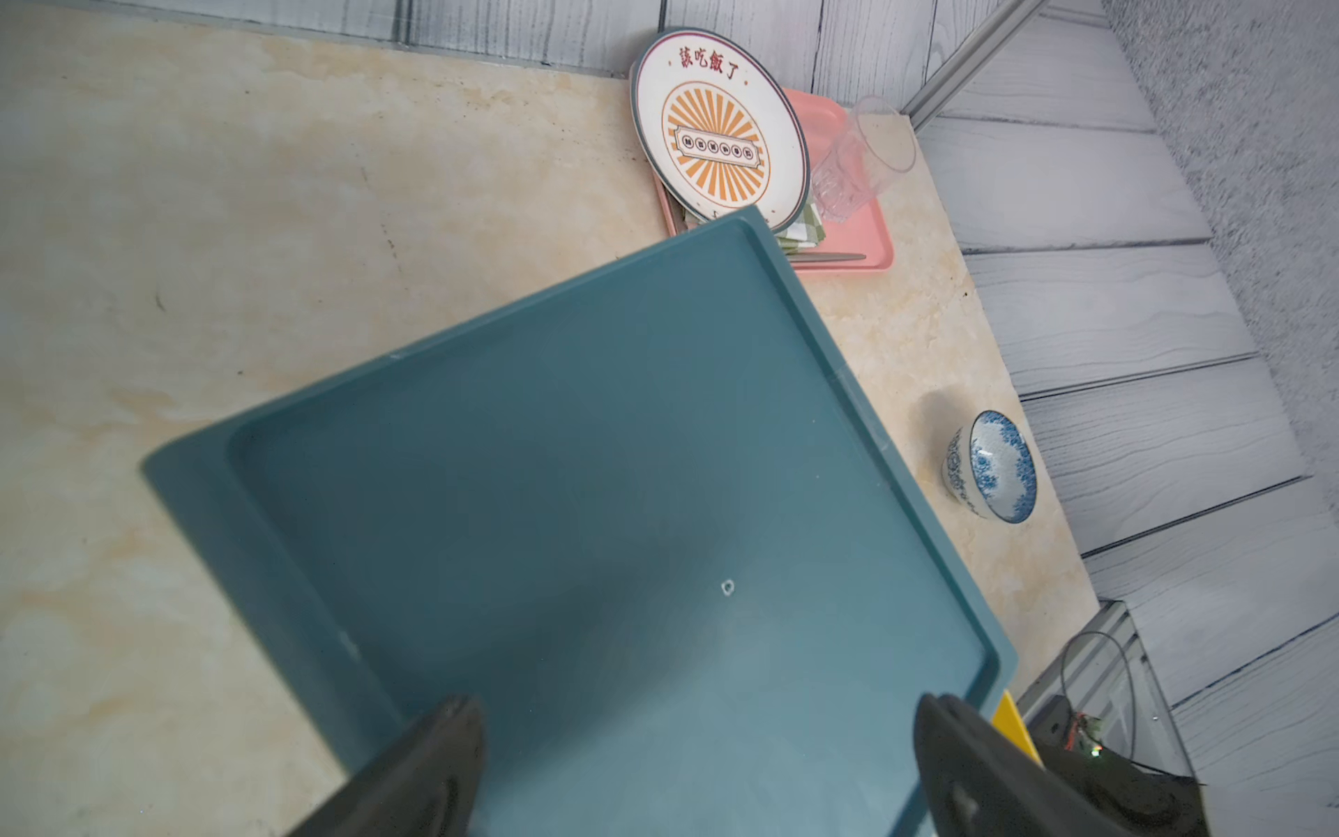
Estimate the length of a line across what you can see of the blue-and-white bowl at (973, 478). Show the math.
Real size ~ 12.0 cm
Edge pixels: (961, 428), (1025, 519)
Size in the image = sqrt((1025 - 961)**2 + (519 - 428)**2) = 111 px
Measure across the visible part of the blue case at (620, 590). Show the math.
Real size ~ 17.9 cm
Edge pixels: (338, 755), (887, 436)
Size in the image = sqrt((887 - 338)**2 + (755 - 436)**2) = 635 px
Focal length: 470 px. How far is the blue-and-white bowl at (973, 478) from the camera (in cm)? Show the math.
Distance from the camera = focal length * real size / size in the image = 470 * 12.0 / 111 = 50.8 cm
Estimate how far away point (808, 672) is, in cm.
14.6
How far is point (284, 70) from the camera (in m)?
0.325
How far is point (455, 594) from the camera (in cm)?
10.8
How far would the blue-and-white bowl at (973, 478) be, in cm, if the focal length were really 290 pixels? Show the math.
Distance from the camera = focal length * real size / size in the image = 290 * 12.0 / 111 = 31.4 cm
